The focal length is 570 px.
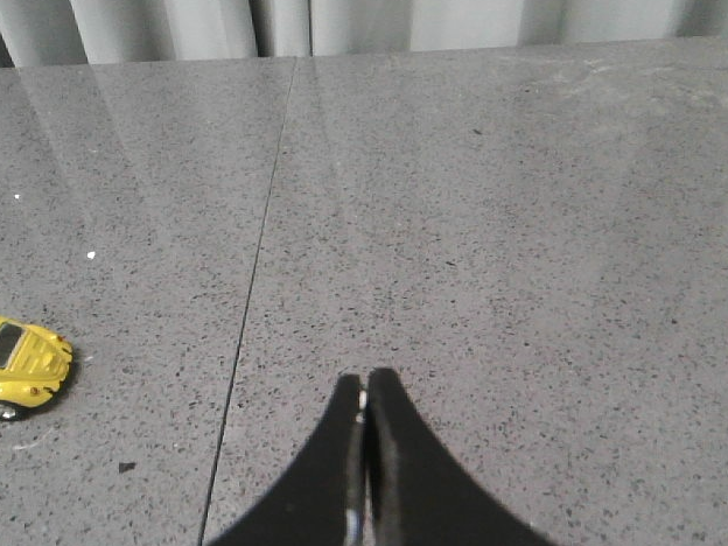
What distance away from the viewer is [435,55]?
61.7 centimetres

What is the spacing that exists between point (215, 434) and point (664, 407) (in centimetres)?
21.2

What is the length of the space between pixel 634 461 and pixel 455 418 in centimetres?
7.8

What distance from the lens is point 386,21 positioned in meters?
0.644

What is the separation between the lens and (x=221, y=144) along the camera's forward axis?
19.09 inches

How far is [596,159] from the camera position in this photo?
0.446 meters

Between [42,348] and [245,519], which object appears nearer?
[245,519]

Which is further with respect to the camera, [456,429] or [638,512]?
[456,429]

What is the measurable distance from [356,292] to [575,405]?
134 mm

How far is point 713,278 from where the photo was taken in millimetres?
342

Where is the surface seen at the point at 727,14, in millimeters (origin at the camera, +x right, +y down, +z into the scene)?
(402, -286, 633)

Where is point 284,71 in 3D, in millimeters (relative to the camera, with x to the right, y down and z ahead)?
(-83, -210, 596)

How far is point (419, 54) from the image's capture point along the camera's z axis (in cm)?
62.1

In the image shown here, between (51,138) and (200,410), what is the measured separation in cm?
34.4

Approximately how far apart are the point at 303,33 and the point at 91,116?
0.782 ft

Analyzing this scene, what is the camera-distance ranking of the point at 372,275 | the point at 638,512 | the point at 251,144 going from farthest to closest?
1. the point at 251,144
2. the point at 372,275
3. the point at 638,512

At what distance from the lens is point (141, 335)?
322 millimetres

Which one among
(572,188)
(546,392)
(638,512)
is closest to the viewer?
(638,512)

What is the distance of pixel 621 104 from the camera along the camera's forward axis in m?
0.516

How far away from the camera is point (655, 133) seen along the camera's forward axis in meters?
0.474

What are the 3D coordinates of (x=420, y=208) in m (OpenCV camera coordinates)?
(0.040, -0.046, 0.405)

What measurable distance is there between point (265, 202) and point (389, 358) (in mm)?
172
